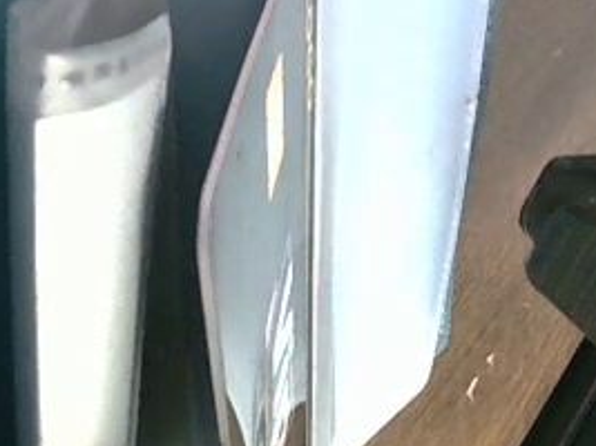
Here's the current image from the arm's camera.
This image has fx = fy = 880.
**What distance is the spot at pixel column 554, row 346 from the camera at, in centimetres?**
29.4 centimetres

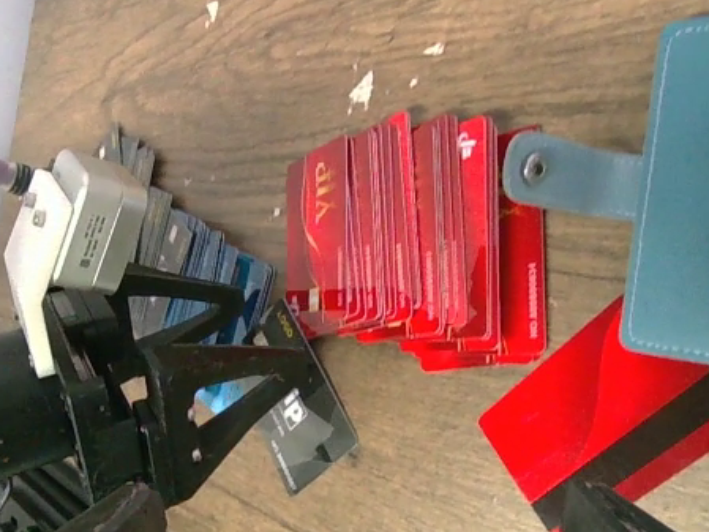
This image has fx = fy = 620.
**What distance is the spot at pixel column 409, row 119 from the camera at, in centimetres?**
26.5 centimetres

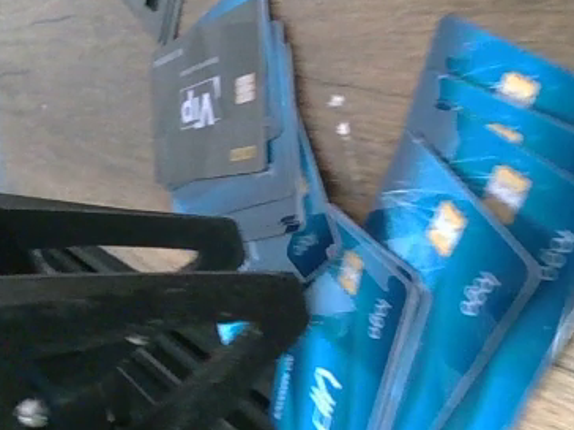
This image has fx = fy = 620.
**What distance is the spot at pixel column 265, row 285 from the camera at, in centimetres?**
14.3 centimetres

